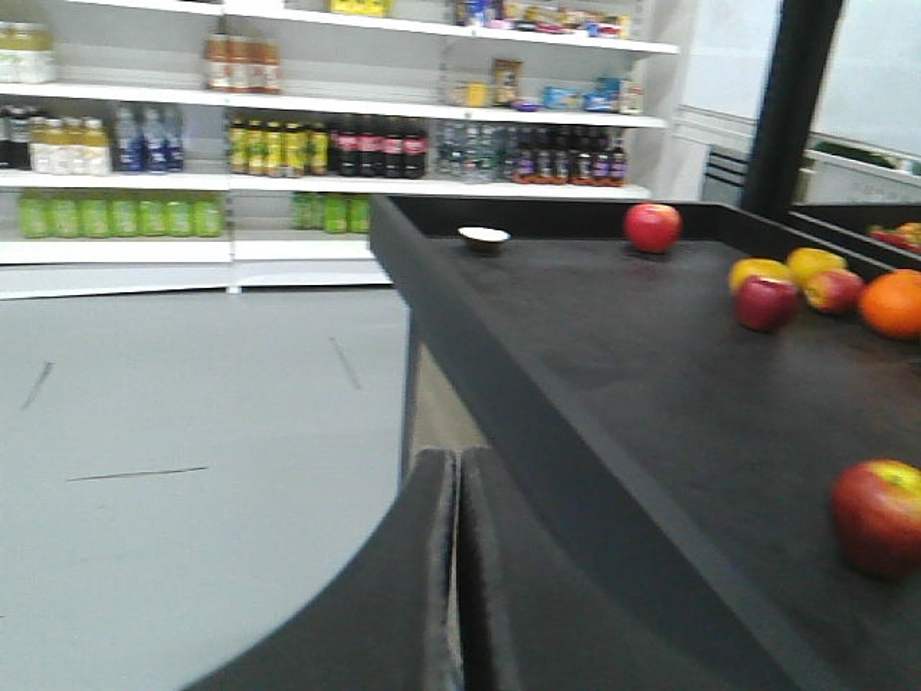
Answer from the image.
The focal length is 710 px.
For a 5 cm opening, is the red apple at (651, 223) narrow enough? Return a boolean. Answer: False
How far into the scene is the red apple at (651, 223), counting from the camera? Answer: That's 127.2 cm.
